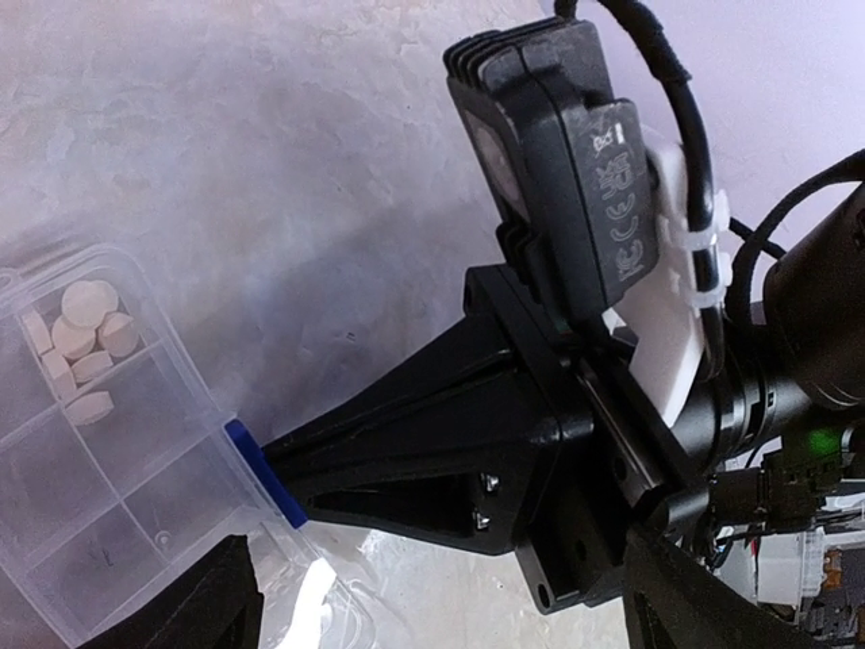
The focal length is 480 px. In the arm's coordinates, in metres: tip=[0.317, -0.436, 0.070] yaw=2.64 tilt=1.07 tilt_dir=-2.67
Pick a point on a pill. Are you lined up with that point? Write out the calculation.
Pill: at (73, 341)
Going straight down, the gripper lands at: (299, 539)
Error right in the image ~ -0.074 m
Error up in the image ~ 0.048 m
Image right, in the arm's axes = (cos(yaw), sin(yaw)) = (cos(2.64), sin(2.64)) = (-0.877, 0.481)
Image up, in the arm's axes = (-sin(yaw), cos(yaw)) = (-0.481, -0.877)
Move = error right * image right + error up * image up = -0.074 * (-0.877, 0.481) + 0.048 * (-0.481, -0.877) = (0.042, -0.078) m
Target = tip + move = (0.317, -0.436) + (0.042, -0.078) = (0.359, -0.514) m
Length of the move = sqrt(0.042**2 + (-0.078)**2) = 0.089 m
Lined up (within 0.02 m)? 0.089 >= 0.02, so no
